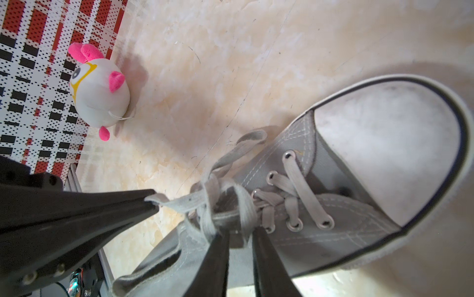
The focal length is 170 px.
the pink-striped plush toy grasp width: 9.3 centimeters
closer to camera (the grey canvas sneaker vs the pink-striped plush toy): the grey canvas sneaker
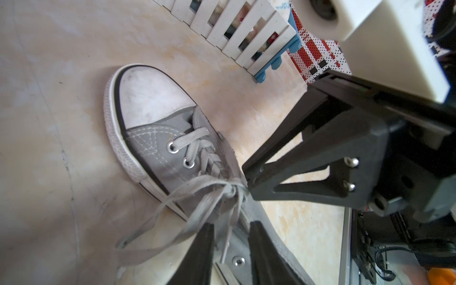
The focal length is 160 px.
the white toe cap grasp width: 5.1 centimeters
